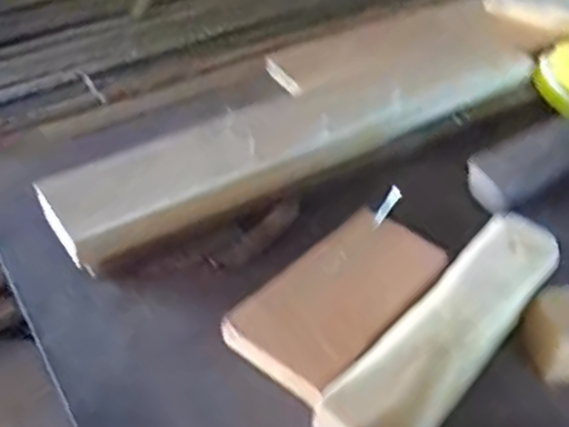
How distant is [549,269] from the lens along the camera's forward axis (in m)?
0.400

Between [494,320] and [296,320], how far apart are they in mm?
111

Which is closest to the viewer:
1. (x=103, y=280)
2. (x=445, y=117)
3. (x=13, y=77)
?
(x=103, y=280)

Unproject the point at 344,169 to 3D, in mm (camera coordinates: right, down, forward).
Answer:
(43, -31, 500)

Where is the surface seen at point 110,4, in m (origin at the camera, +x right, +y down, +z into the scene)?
(-0.338, -0.408, 1.392)

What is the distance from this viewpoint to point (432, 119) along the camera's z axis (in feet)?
1.767

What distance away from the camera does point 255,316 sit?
0.405m

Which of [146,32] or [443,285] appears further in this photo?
[146,32]

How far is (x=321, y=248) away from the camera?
0.439 m

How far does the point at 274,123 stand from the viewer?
50.2 centimetres

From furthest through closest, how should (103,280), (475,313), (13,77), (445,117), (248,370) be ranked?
(13,77)
(445,117)
(103,280)
(248,370)
(475,313)

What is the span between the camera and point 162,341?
1.367ft

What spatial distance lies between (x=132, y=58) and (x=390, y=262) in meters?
1.080

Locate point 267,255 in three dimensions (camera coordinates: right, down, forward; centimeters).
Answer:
(-1.1, 2.7, 46.2)

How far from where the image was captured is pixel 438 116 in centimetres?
54.1

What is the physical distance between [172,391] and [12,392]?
914mm

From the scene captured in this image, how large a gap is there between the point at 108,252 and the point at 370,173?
191 millimetres

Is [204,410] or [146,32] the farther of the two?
[146,32]

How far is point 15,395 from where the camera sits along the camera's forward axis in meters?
1.197

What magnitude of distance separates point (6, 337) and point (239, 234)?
0.936 metres

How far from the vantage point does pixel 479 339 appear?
0.357 m

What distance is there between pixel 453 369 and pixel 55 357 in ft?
0.733

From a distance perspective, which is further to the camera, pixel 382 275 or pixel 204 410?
pixel 382 275
